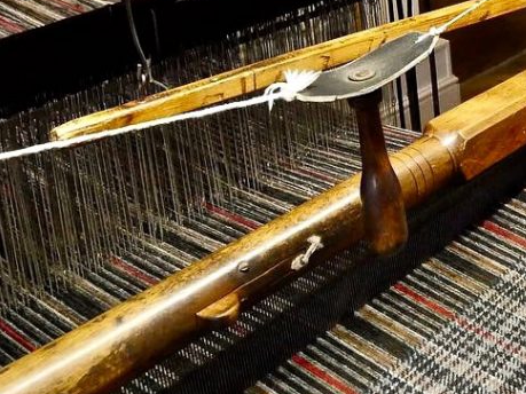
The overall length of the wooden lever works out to 0.4 feet.
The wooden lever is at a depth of 4.1 feet.
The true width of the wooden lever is 0.1 feet.
